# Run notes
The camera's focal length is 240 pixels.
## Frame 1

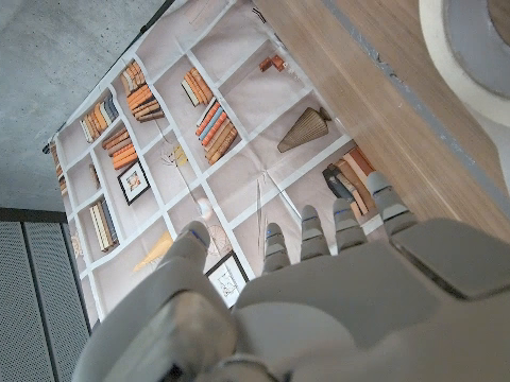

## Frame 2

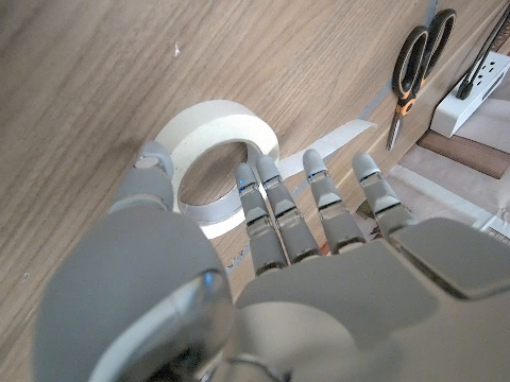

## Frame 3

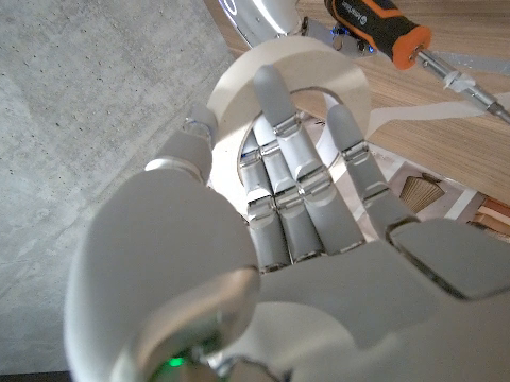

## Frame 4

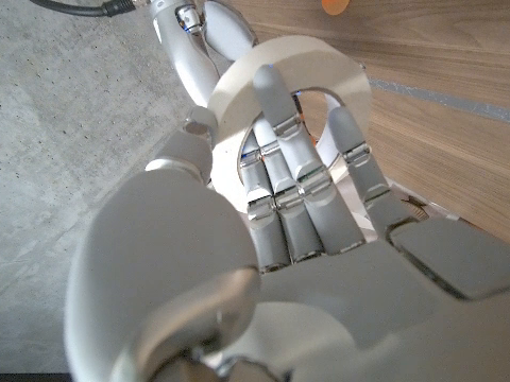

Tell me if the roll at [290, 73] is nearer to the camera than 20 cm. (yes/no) yes
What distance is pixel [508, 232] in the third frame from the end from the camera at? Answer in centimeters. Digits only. 39.0
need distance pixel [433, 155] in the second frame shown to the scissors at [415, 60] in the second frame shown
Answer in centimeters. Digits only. 27.6
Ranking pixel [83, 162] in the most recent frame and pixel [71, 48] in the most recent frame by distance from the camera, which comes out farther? pixel [83, 162] in the most recent frame
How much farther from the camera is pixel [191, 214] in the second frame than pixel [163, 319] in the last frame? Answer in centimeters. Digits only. 17.2
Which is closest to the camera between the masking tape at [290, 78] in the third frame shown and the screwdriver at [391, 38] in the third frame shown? masking tape
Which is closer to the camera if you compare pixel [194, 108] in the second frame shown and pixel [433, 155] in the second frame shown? pixel [194, 108] in the second frame shown
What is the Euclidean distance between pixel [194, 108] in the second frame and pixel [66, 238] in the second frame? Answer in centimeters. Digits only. 12.2
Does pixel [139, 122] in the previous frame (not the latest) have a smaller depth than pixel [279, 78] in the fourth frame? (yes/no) no
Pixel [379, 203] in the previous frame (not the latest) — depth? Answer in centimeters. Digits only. 10.6
